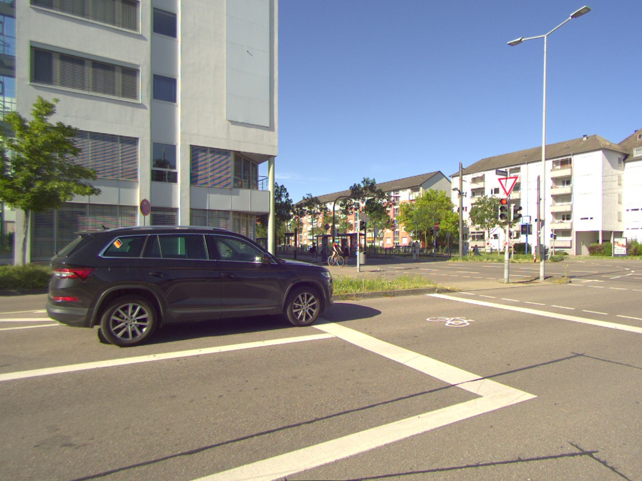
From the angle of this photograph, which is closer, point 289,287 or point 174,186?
point 289,287

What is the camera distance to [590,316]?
7.88m

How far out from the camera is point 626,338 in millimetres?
6248

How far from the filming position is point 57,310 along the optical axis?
17.0 ft

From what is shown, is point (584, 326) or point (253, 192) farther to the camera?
point (253, 192)

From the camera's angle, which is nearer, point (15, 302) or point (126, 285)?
point (126, 285)

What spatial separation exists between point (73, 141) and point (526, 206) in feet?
216

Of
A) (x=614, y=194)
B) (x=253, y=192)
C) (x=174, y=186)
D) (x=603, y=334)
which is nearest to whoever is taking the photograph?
(x=603, y=334)

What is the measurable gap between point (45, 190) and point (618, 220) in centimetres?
7160

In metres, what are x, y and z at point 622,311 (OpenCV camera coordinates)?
(6.65, 1.50, 8.61)

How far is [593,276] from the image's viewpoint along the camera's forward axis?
16503 mm

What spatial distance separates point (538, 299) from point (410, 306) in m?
3.93

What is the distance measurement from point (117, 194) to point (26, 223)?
4113 mm

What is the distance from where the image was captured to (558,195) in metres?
62.7

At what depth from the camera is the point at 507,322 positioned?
7.42 meters

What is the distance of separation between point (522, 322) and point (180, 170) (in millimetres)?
19656

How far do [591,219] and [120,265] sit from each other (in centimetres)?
6707

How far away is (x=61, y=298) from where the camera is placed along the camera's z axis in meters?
5.22

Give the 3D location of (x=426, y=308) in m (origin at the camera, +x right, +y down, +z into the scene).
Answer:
(2.33, 1.43, 8.68)

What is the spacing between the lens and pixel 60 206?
19656 millimetres

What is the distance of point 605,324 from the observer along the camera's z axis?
7.35m

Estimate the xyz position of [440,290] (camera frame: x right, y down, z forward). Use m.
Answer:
(3.54, 1.43, 11.59)

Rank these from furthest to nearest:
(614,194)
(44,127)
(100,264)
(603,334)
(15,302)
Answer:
(614,194) → (44,127) → (15,302) → (603,334) → (100,264)
